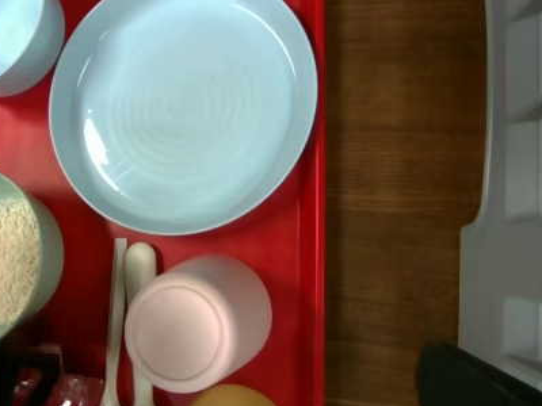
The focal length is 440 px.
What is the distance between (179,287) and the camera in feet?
0.68

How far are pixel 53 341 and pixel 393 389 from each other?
0.752 feet

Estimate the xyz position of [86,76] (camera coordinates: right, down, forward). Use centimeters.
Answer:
(-13.5, -9.3, 30.7)

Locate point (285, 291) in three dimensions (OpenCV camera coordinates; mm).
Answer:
(8, 57, 286)

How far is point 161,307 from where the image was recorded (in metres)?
0.21

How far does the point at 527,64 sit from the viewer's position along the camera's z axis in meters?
0.23

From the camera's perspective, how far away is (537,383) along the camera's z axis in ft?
0.68

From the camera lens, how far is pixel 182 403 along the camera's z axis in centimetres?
28.3

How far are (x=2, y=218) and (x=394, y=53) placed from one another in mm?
299

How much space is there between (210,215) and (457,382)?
0.22 m

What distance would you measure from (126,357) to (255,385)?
0.09 m

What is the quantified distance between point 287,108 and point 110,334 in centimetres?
19.4

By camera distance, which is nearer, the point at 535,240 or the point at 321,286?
the point at 535,240

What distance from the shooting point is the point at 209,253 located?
0.29 m

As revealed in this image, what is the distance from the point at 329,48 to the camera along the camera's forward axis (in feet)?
1.00

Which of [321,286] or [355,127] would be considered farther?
[355,127]

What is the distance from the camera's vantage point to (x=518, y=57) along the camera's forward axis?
23.1 centimetres

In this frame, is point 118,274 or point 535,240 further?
point 118,274

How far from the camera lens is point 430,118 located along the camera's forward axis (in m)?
0.29

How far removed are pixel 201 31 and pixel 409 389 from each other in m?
0.27

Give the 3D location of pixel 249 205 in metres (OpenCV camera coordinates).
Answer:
(-0.014, 0.001, 0.278)
